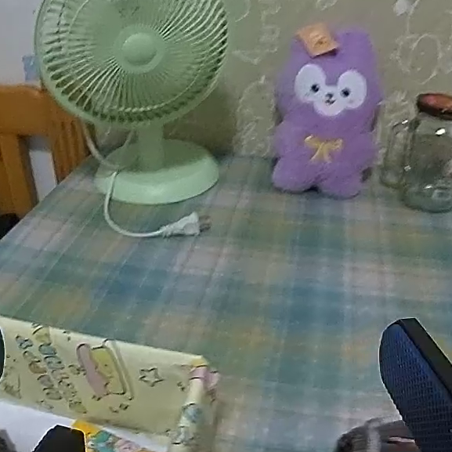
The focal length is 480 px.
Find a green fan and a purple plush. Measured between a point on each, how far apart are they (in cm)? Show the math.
Green fan: at (131, 36), depth ≈ 47.0 cm
Purple plush: at (327, 96), depth ≈ 57.7 cm
Difference across the image ≈ 23.3 cm
Depth difference = 57.7 - 47.0 = 10.7 cm
Straight-line distance = √(difference across the image² + depth difference²) = √(23.3² + 10.7²) = 25.6 cm
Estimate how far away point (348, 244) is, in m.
0.518
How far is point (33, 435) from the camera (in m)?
0.301
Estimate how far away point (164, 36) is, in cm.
48.1
